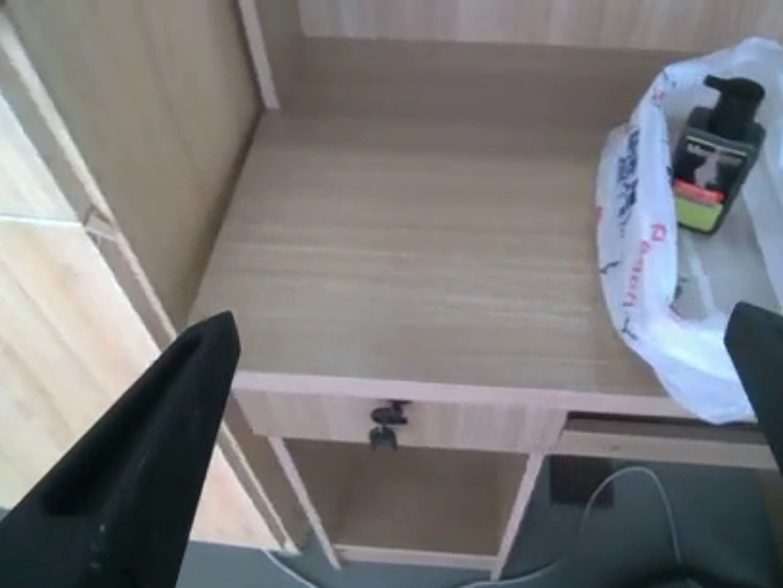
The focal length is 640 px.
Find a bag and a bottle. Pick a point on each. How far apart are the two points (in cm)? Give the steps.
Bag: pixel (661, 271), depth ≈ 43.0 cm
Bottle: pixel (716, 152), depth ≈ 50.6 cm
Offset in the image plane ≈ 12.9 cm
Depth offset = 50.6 − 43.0 = 7.6 cm
Total distance = √(offset in the image plane² + depth offset²) = √(12.9² + 7.6²) = 15.0 cm
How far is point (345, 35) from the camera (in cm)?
74.3
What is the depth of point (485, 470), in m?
1.081
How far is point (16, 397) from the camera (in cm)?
67.8
